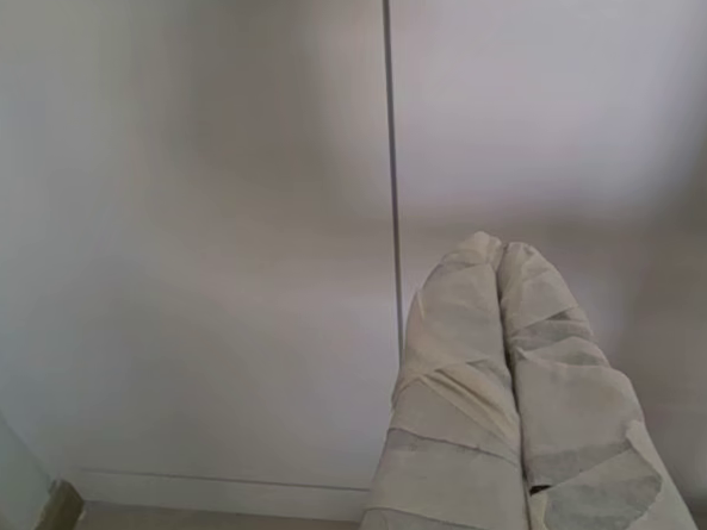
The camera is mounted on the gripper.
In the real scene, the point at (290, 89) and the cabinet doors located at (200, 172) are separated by 11.4 cm, point to point.
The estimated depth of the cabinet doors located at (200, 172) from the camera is 63.1 cm.
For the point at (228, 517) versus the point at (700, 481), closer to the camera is the point at (700, 481).
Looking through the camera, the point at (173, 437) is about 97.4 cm away.
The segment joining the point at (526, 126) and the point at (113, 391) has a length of 57.7 cm.
